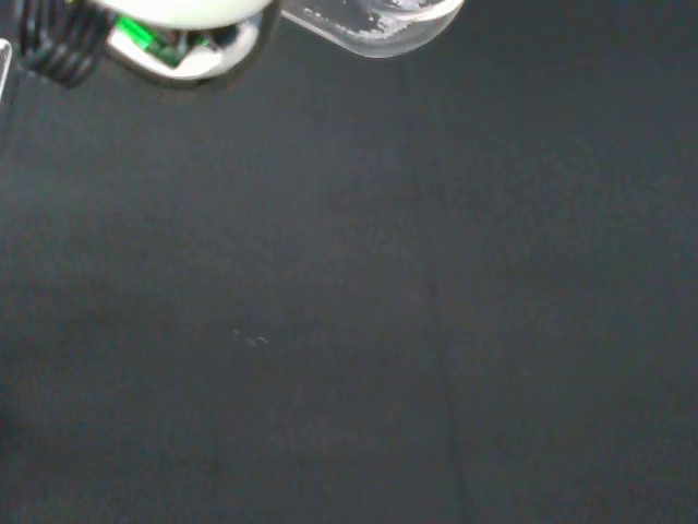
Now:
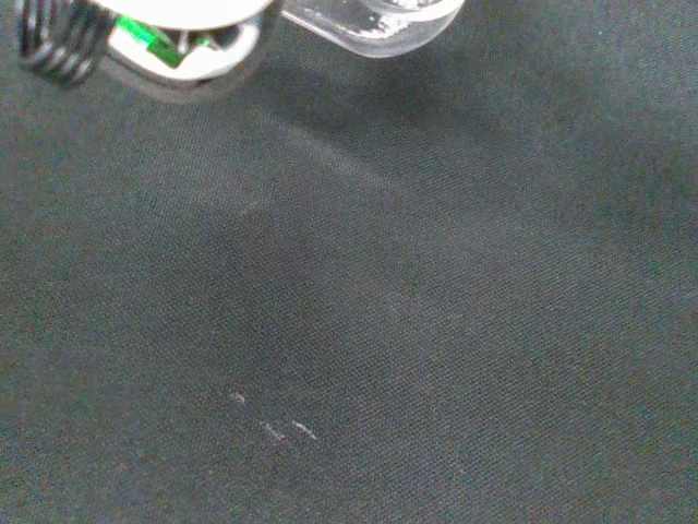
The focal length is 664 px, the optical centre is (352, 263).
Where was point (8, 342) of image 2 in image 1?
[142, 326]
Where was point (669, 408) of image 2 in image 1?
[410, 311]
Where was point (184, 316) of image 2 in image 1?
[209, 306]
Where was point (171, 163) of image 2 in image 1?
[190, 249]
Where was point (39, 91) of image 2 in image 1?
[129, 229]
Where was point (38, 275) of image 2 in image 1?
[147, 300]
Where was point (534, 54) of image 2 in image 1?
[334, 181]
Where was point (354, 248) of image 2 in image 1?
[272, 270]
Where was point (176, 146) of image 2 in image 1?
[190, 242]
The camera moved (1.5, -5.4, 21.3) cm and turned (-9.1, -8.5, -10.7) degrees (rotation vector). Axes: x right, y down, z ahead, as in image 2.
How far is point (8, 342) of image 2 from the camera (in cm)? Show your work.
Match in image 1: (142, 326)
Lens distortion: small
Corrected for the turn = (142, 326) rotated by (9.1, 8.5, 10.7) degrees = (248, 191)
Shift in x = 248 − 8 = 240 px
Pixels from centre = 248 − 352 = -104 px
Depth = (focal length × move right − pixels from centre × move ahead) ÷ shift = (664 × 1.5 − (-104) × 21.3) ÷ 240 = (996 − (-2215.2)) ÷ 240 = 3211.2 ÷ 240 = 13.4 cm
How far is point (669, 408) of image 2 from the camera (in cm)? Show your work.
Match in image 1: (410, 311)
Lens distortion: small
Corrected for the turn = (410, 311) rotated by (9.1, 8.5, 10.7) degrees = (511, 225)
Shift in y = 225 − 408 = -183 px
Pixels from centre = 225 − 263 = -38 px
Depth = (focal length × move down − pixels from centre × move ahead) ÷ shift = (664 × (-5.4) − (-38) × 21.3) ÷ (-183) = (-3585.6 − (-809.4)) ÷ (-183) = -2776.2 ÷ (-183) = 15.2 cm
